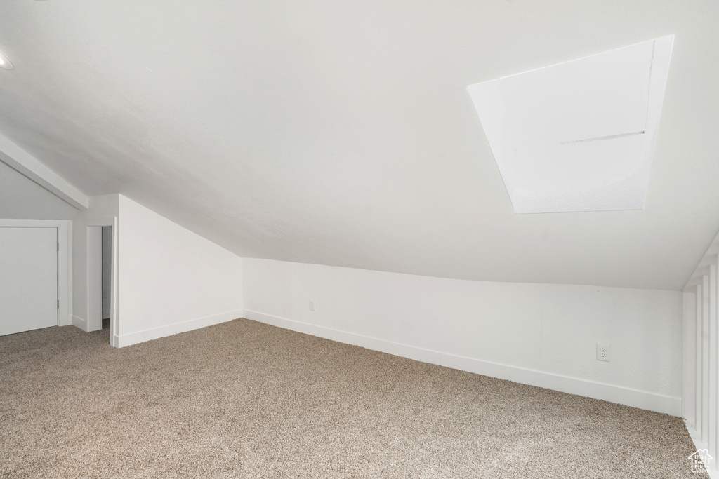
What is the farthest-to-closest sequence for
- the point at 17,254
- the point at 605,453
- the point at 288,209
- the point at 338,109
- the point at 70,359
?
the point at 17,254
the point at 70,359
the point at 288,209
the point at 605,453
the point at 338,109

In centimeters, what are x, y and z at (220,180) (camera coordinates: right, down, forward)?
(-98, -42, 261)

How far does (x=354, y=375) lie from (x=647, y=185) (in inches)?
87.9

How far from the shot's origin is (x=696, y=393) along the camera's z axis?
2104mm

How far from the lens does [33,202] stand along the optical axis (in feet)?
13.0

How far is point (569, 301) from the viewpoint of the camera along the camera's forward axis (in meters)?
2.52

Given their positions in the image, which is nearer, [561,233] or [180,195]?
[561,233]

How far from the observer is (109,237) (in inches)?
194

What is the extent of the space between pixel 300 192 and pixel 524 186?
4.33 ft

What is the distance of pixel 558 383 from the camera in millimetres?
2557

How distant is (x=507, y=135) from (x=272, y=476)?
188 centimetres

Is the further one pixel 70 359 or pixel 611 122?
pixel 70 359

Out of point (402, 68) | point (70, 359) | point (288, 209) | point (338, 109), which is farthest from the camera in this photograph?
point (70, 359)

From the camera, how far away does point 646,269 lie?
6.83 feet

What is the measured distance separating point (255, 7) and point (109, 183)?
9.54ft

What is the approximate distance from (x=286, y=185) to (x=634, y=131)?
178 centimetres

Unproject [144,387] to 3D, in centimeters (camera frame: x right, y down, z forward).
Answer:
(-157, 108, 269)

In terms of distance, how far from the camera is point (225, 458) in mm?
1847

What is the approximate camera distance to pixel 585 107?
55.6 inches

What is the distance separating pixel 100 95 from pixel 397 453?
249cm

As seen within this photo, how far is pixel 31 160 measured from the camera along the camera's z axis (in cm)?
345

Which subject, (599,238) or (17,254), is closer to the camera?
(599,238)

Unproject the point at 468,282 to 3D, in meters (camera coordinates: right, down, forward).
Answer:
(0.87, 0.34, 2.93)
